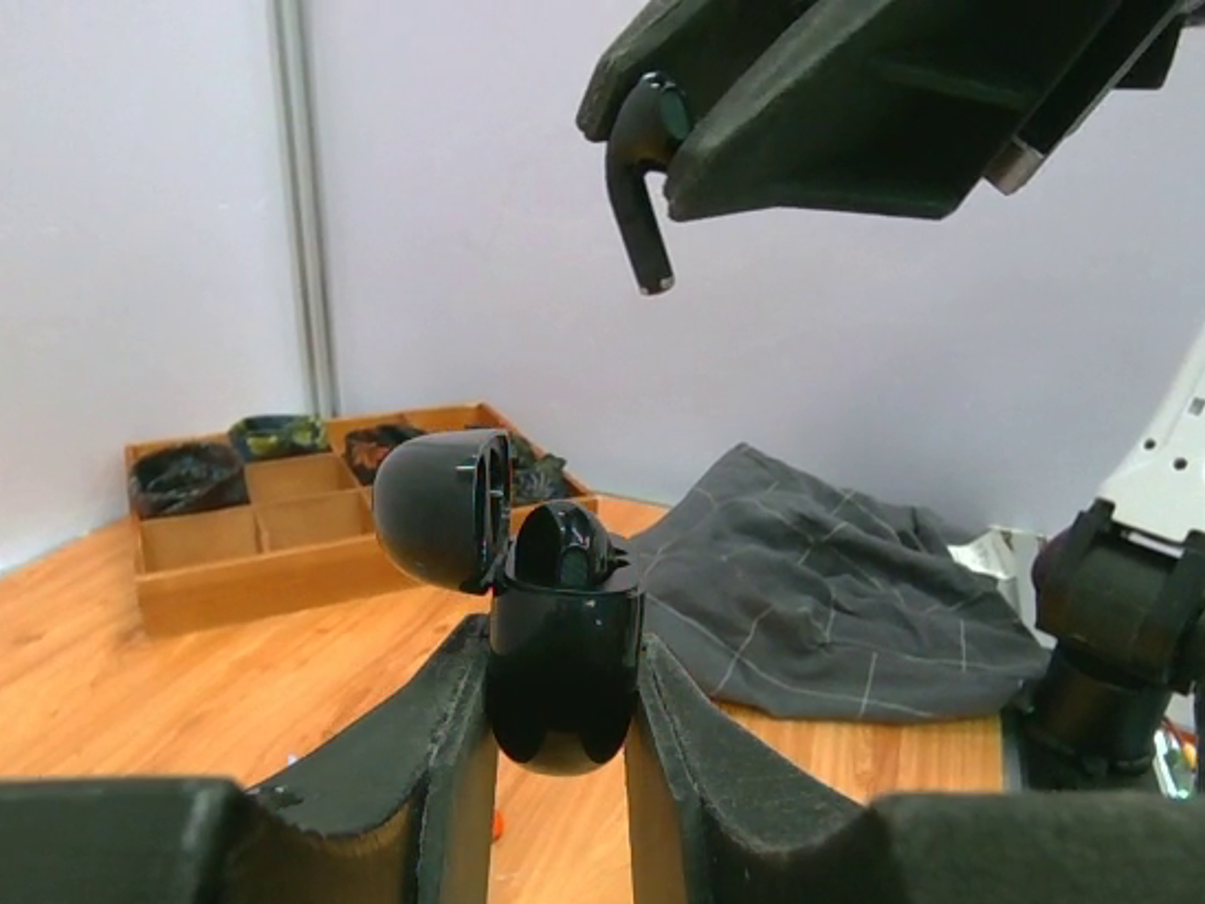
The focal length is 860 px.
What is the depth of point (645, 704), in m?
0.105
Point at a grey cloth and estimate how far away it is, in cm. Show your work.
Pixel: (808, 599)
Edges: (636, 536), (1024, 678)
Size in pixels = sqrt((1024 - 636)**2 + (678 - 536)**2) = 413 px
True size ~ 27.8 cm
Distance = focal length * true size / size in pixels = 860 * 27.8 / 413 = 57.9 cm
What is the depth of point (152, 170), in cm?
74.5
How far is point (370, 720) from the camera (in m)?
0.099
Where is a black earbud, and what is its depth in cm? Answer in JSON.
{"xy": [651, 126], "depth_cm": 12.5}
